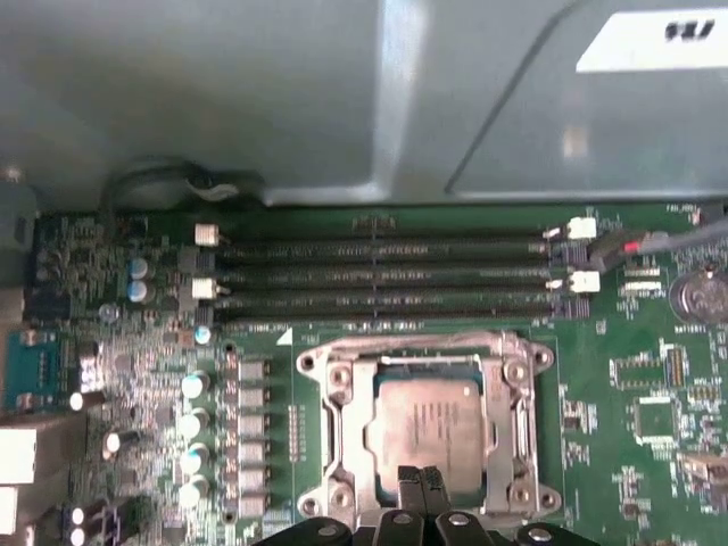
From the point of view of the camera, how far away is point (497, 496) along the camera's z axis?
6.67 inches

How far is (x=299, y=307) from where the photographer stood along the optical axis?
0.598 ft

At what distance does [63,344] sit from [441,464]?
6.27 inches

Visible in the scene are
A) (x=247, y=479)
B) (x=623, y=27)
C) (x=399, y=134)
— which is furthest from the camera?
(x=247, y=479)

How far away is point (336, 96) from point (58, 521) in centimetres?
18.9

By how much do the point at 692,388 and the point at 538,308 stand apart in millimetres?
71

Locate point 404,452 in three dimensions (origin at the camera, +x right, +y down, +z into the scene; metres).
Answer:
(0.015, 0.066, 0.171)

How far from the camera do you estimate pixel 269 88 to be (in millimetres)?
104

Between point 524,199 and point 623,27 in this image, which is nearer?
point 623,27

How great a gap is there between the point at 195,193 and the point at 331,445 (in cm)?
11.0

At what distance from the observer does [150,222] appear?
0.614ft

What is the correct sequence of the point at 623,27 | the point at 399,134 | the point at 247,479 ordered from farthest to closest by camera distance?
the point at 247,479 > the point at 399,134 > the point at 623,27

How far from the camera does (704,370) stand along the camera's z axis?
0.18 meters

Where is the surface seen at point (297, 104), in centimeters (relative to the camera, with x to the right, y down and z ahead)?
(-1.7, -4.3, 11.1)

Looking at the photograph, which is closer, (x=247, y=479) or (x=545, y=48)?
(x=545, y=48)

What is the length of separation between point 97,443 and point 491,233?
0.18 m

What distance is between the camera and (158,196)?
0.17 metres

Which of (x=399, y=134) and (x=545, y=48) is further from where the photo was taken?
(x=399, y=134)

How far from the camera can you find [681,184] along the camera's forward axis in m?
0.17

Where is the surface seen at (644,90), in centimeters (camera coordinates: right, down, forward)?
(6.2, -4.2, 9.8)

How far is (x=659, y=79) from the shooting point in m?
0.09

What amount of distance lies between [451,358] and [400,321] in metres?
0.03

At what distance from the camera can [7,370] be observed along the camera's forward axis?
171mm
